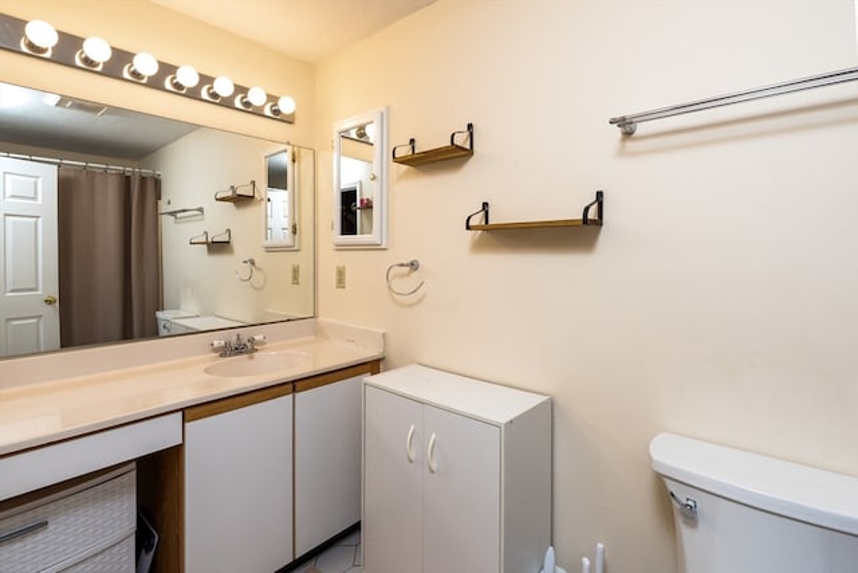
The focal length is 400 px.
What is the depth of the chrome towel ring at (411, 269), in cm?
185.3
